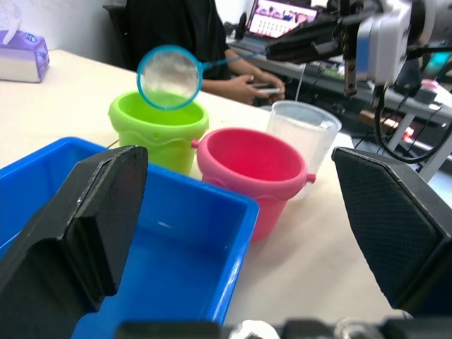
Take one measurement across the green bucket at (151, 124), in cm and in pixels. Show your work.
Physical size: about 9.1 cm
Opposite edges: (110, 109), (192, 139)
Size in the image = sqrt((192 - 110)^2 + (139 - 109)^2) = 87 px
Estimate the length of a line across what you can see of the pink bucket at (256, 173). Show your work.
Physical size: about 10.5 cm
Opposite edges: (220, 129), (283, 206)
Size in the image = sqrt((283 - 220)^2 + (206 - 129)^2) = 99 px
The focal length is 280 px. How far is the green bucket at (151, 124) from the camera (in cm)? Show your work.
Distance = focal length * physical size / size in the image = 280 * 9.1 / 87 = 29.3 cm
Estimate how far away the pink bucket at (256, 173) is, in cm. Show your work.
Distance = focal length * physical size / size in the image = 280 * 10.5 / 99 = 29.7 cm
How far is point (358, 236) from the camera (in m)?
0.08
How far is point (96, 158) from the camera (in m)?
0.07
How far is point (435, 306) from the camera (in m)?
0.06
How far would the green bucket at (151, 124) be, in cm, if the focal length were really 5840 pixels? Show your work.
Distance = focal length * physical size / size in the image = 5840 * 9.1 / 87 = 610.9 cm
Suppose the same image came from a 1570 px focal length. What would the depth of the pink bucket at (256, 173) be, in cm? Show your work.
Distance = focal length * physical size / size in the image = 1570 * 10.5 / 99 = 166.5 cm
